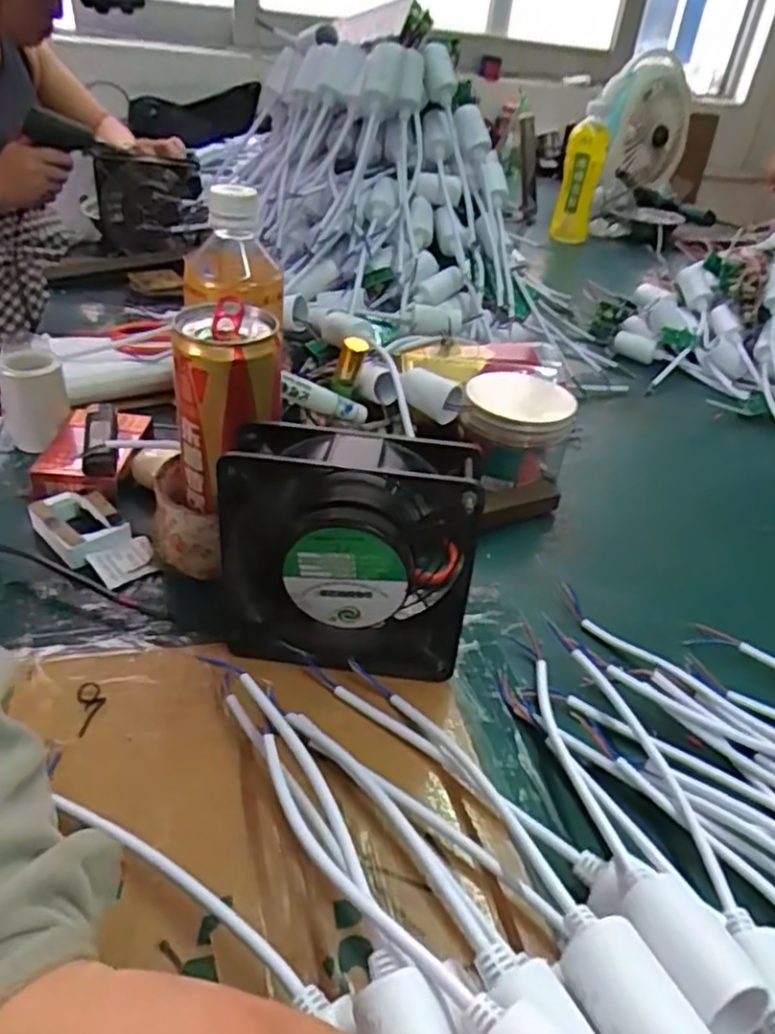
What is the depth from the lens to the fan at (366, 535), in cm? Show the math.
Edge pixels: (219, 547), (476, 547)
True size across the view ≈ 12.9 cm
Size in the image = 476 - 219 = 257 px
Focal length ≈ 690 px
Distance from the camera = focal length * true size / size in the image = 690 * 12.9 / 257 = 34.6 cm
